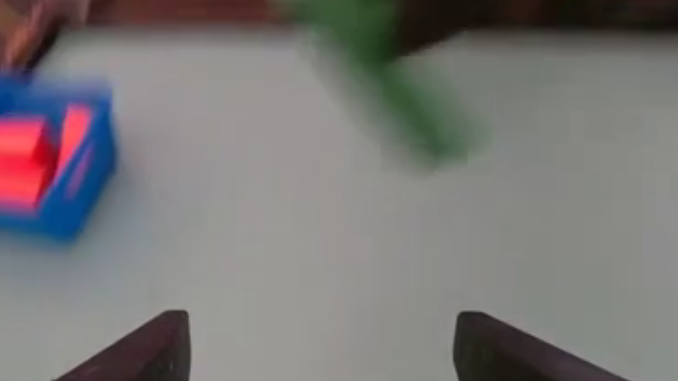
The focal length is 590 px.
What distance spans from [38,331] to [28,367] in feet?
0.082

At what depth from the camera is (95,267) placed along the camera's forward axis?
0.378m

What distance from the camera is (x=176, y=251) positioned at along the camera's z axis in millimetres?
382

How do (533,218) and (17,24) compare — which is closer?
(533,218)

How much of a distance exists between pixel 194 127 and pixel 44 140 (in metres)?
0.112

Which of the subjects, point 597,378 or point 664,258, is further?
point 664,258

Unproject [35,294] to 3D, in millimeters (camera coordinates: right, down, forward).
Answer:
(-204, 69, 368)

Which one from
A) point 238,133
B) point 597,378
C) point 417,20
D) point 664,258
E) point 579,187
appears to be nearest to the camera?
point 597,378

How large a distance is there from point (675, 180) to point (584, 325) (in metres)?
0.119

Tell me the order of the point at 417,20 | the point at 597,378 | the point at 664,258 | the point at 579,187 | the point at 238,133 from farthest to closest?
the point at 238,133 > the point at 579,187 > the point at 664,258 > the point at 417,20 > the point at 597,378

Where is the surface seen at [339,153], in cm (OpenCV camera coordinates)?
(-0.1, -2.6, 42.2)

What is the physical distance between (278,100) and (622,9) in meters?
0.263

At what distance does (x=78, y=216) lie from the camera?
1.281 feet

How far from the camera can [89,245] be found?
39.0cm

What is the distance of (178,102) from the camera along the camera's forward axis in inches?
18.57

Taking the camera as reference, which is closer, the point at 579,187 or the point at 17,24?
the point at 579,187

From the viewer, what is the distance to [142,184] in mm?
421

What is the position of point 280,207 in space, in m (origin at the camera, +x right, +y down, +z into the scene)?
(-0.041, 0.012, 0.397)

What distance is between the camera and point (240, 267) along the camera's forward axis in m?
0.369

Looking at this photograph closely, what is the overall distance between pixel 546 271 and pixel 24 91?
15.12 inches

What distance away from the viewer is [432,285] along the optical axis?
35.1 centimetres

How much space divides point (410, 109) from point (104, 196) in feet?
0.957

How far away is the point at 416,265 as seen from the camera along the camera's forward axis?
36.1 centimetres
